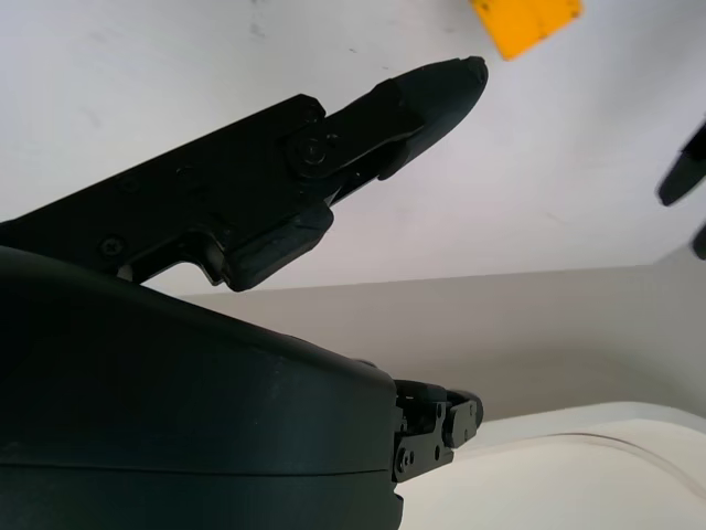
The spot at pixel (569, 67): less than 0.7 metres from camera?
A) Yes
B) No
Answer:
A) Yes
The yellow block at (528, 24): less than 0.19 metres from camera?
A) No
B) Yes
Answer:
A) No
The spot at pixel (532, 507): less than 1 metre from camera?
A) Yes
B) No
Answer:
A) Yes
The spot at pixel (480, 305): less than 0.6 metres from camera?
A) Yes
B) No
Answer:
B) No
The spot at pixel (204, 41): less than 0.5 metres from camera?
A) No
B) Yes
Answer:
B) Yes
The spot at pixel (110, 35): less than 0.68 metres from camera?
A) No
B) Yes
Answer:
B) Yes
